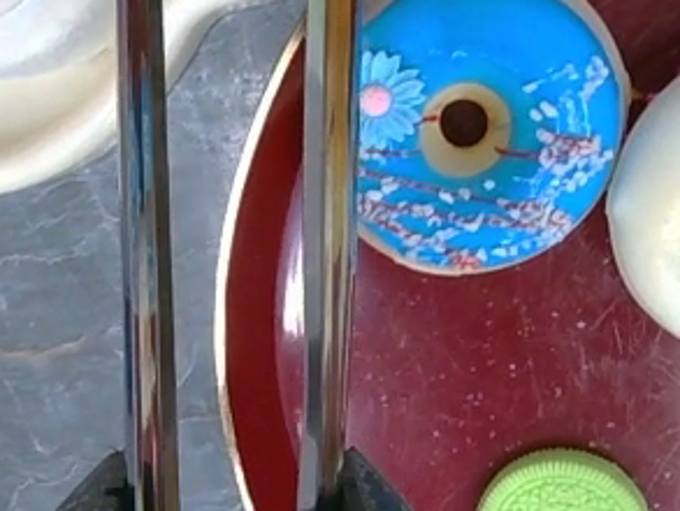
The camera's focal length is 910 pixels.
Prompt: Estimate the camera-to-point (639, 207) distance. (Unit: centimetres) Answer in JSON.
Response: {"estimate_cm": 20.0}

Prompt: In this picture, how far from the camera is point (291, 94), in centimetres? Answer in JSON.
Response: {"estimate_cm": 21.5}

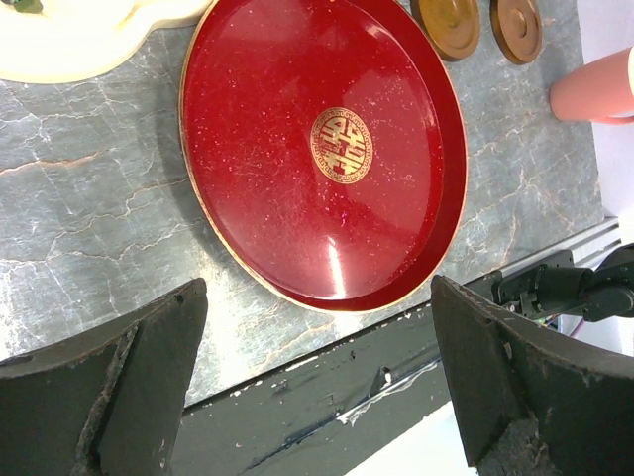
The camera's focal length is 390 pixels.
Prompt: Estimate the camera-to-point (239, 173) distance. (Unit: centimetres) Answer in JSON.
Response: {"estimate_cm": 30.1}

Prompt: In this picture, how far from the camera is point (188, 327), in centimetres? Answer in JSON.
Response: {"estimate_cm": 12.9}

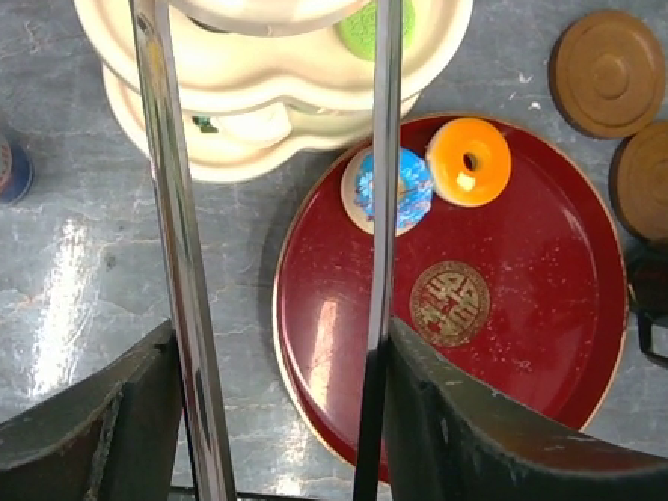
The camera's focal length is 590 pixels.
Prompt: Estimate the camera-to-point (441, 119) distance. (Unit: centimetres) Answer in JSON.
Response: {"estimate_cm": 46.7}

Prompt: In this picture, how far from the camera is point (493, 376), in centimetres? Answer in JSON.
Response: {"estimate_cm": 50.3}

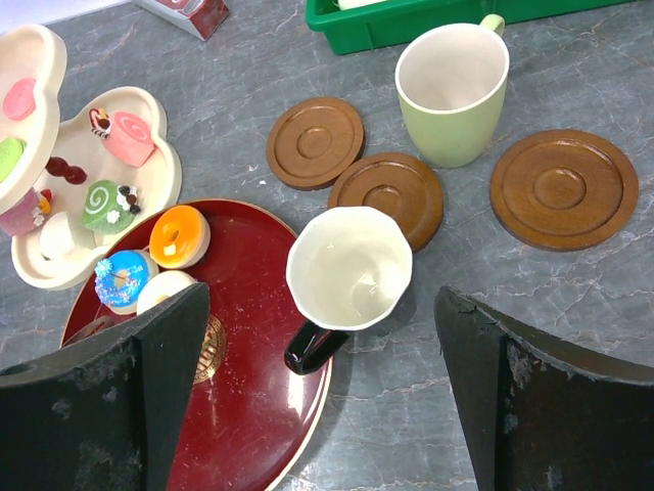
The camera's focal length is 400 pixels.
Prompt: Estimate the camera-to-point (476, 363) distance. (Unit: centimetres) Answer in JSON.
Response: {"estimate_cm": 11.1}

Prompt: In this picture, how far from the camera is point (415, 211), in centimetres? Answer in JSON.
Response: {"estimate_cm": 36.5}

